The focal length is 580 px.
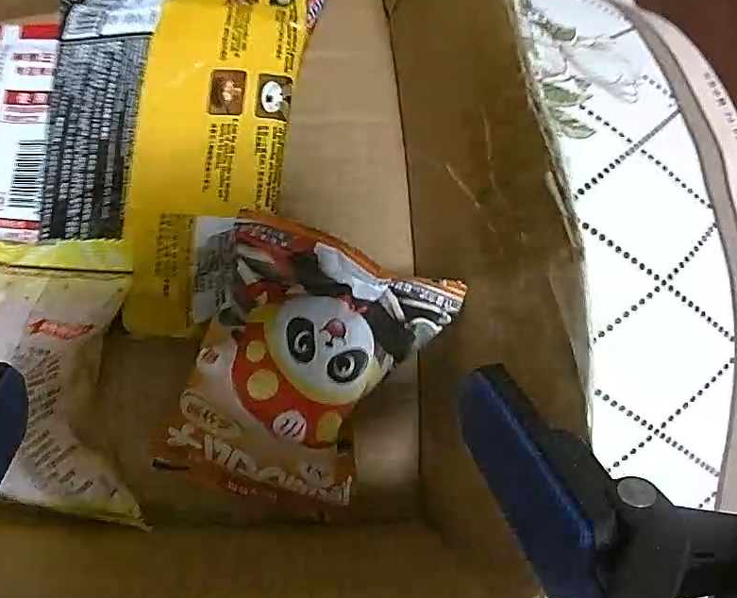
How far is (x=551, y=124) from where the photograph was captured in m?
0.136

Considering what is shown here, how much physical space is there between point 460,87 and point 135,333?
0.141 m

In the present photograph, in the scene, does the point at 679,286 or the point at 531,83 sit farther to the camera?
the point at 679,286

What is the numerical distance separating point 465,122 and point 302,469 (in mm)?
121

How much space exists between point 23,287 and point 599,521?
0.173 meters

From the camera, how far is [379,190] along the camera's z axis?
0.231 meters

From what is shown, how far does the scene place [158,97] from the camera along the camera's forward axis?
18.4cm

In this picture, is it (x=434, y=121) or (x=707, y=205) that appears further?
(x=707, y=205)

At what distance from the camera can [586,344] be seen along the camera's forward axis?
131 millimetres

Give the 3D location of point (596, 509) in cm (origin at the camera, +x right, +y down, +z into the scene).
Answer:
(3.5, 3.2, 7.8)

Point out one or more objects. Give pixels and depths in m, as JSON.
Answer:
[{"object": "orange panda bag", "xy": [309, 361], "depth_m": 0.180}, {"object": "black-and-yellow bag", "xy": [191, 97], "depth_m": 0.185}, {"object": "brown cardboard box", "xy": [474, 154], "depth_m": 0.174}]

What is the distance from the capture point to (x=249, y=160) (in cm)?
18.7

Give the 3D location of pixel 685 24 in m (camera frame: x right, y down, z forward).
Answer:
(0.723, -0.538, 1.031)

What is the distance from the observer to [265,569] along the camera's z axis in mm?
162

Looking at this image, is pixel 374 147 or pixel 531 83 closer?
pixel 531 83

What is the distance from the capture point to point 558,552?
0.081 metres

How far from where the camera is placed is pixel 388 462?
0.725 ft

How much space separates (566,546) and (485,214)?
0.111 m
